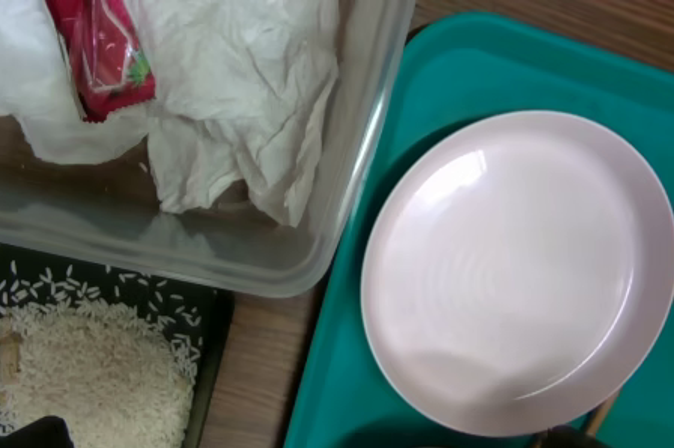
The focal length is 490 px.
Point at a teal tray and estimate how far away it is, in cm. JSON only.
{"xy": [485, 66], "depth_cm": 26.7}
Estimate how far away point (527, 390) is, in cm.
30.9
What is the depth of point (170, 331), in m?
0.277
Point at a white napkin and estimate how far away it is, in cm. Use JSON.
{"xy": [241, 57], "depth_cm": 22.6}
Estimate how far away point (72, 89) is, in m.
0.211
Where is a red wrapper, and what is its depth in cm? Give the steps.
Pixel: (115, 81)
Edge pixels: (68, 62), (138, 39)
Apparent size = √((138 - 68)² + (62 - 39)²) = 74 px
True size ≈ 3.3 cm
Depth = focal length · true size / apparent size = 490 · 3.3 / 74 = 21.9 cm
